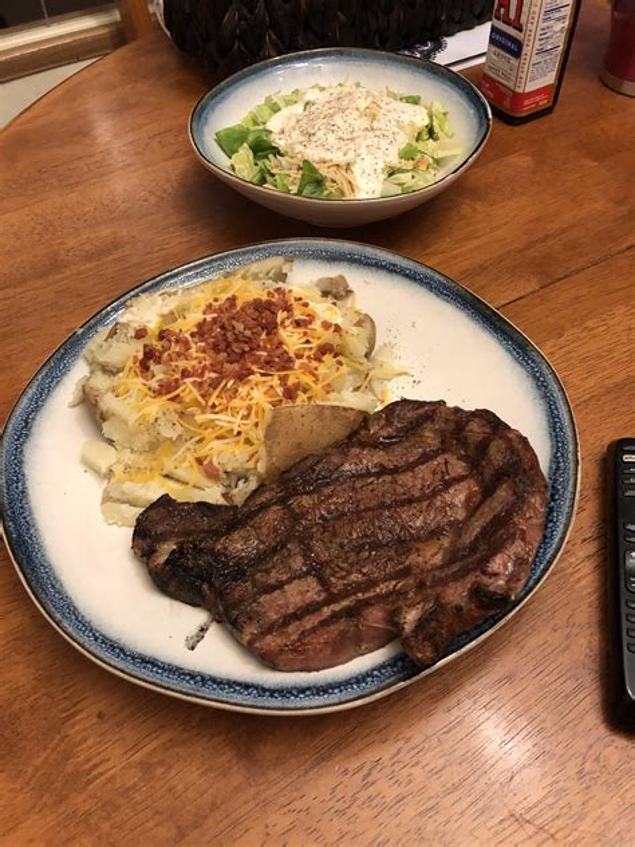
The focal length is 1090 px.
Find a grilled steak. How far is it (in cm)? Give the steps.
Location: (362, 540)
Edges: (161, 589), (543, 492)
Apparent span = √((543 - 161)² + (589 - 492)²) = 394 px
Actual span ≈ 17.7 cm
Distance from the camera = focal length × actual span / apparent span = 1090 × 17.7 / 394 = 49.0 cm
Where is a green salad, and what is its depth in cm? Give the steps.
Location: (339, 144)
Edges: (219, 144), (454, 144)
Apparent span = 454 - 219 = 235 px
Actual span ≈ 15.1 cm
Distance from the camera = focal length × actual span / apparent span = 1090 × 15.1 / 235 = 70.0 cm
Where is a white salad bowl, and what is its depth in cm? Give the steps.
Location: (336, 71)
Edges: (189, 127), (489, 117)
Apparent span = √((489 - 189)² + (127 - 117)²) = 300 px
Actual span ≈ 20.0 cm
Distance from the camera = focal length × actual span / apparent span = 1090 × 20.0 / 300 = 72.7 cm
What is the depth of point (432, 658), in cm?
45.8
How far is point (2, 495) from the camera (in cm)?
51.5
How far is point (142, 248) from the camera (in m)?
0.684
